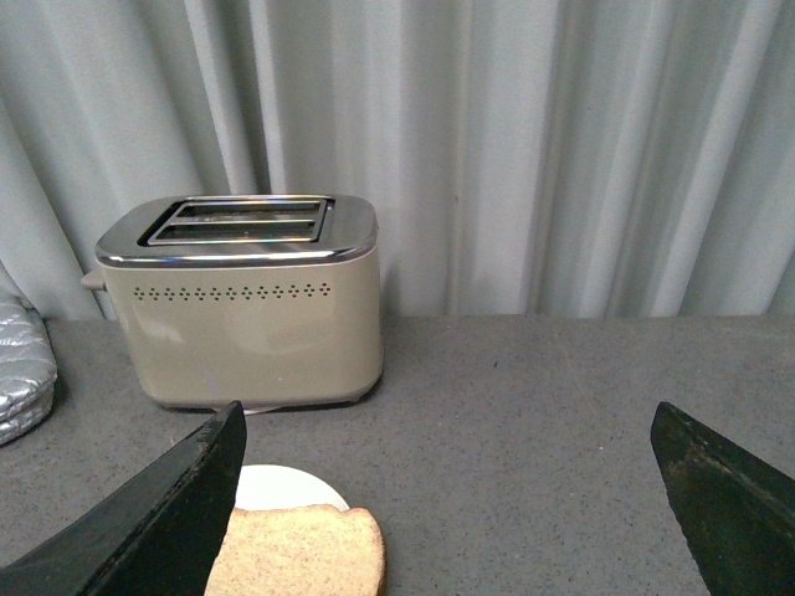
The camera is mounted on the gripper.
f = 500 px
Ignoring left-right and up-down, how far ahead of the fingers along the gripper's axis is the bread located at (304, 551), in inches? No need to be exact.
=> About 6 inches.
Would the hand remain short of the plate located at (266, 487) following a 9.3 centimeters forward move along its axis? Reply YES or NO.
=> YES
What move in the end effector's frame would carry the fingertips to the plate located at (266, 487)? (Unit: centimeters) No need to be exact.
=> The hand-frame displacement from the fingertips to the plate located at (266, 487) is 12 centimeters to the left, 28 centimeters down and 21 centimeters forward.
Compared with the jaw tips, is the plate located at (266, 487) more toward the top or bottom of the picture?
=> The plate located at (266, 487) is closer to the bottom edge than the jaw tips.
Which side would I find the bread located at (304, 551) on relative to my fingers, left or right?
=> Confirmed: left.
